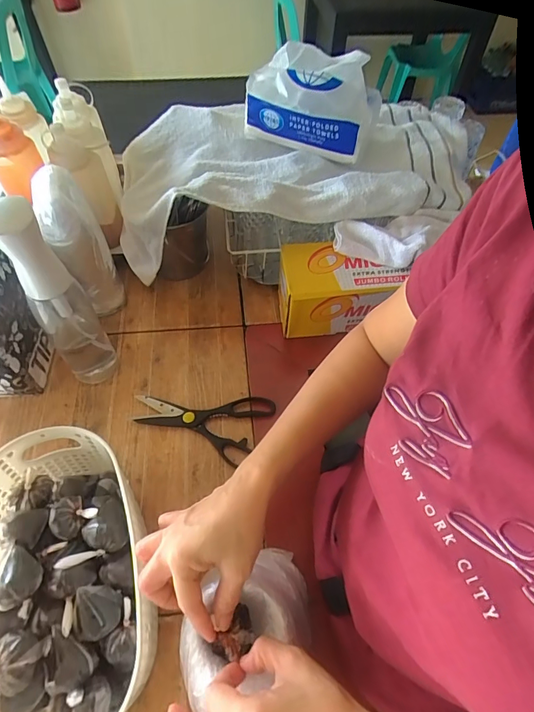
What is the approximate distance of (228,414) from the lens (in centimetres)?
57.6

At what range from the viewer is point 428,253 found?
0.329 meters

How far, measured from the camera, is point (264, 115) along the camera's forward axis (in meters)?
0.645

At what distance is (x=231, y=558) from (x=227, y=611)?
5.4 centimetres

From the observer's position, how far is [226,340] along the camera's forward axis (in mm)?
657

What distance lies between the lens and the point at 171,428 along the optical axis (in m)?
0.565

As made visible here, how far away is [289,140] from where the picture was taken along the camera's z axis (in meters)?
0.685

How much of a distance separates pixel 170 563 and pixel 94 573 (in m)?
0.140

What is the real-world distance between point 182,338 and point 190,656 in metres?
0.439

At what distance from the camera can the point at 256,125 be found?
680mm

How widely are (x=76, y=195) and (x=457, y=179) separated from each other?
1.951 feet

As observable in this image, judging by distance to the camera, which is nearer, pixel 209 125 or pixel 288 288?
pixel 288 288

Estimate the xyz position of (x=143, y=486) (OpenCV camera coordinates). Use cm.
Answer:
(-16.0, 16.9, 52.0)

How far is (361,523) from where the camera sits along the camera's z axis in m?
0.327

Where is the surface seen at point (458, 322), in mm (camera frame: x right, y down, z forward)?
(120, -21, 251)

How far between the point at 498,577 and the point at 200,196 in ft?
1.846

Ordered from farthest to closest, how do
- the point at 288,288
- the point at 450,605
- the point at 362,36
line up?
the point at 362,36 > the point at 288,288 > the point at 450,605

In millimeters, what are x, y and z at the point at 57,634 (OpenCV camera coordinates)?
(-196, 261, 375)

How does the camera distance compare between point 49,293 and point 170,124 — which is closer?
point 49,293

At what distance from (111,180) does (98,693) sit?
75.4 cm

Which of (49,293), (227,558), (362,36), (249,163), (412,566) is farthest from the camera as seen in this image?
(362,36)

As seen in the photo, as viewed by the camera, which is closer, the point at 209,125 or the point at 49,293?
the point at 49,293

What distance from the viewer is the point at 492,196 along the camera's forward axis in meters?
0.255
